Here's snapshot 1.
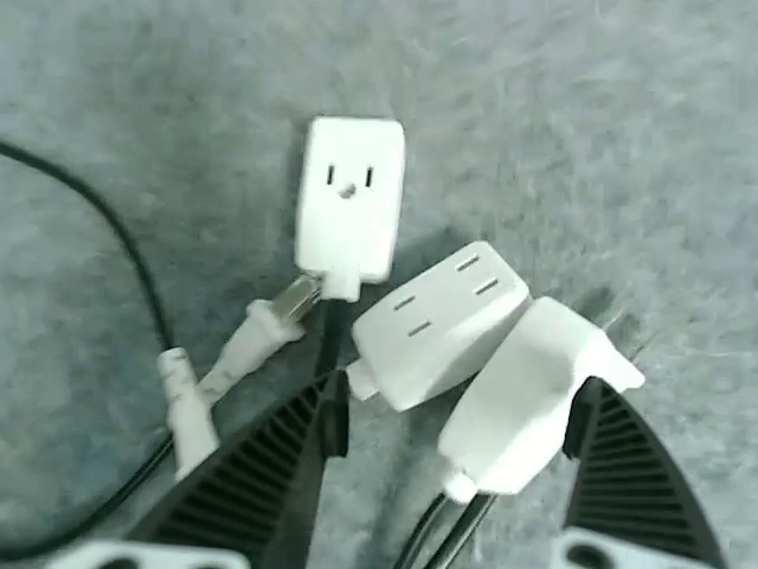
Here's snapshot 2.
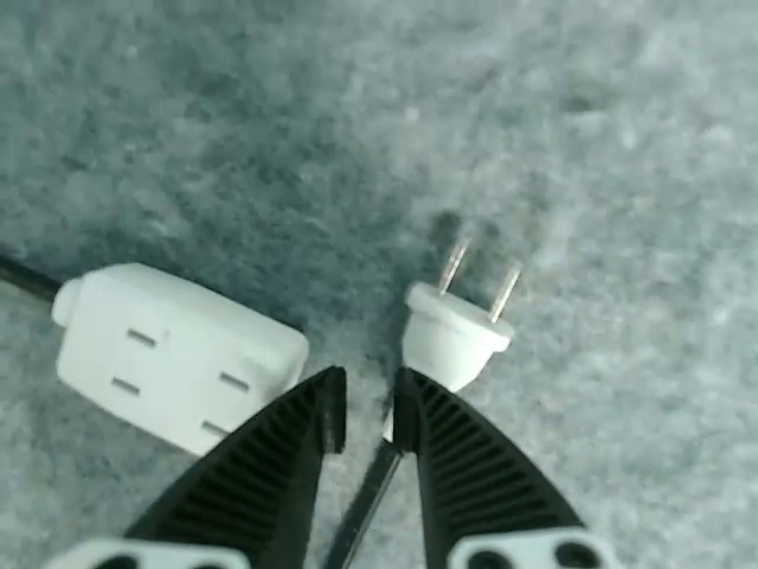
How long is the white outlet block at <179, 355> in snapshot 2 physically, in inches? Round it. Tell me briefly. That's around 2 in.
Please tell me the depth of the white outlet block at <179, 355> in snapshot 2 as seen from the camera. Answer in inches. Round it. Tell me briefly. 4 in from the camera.
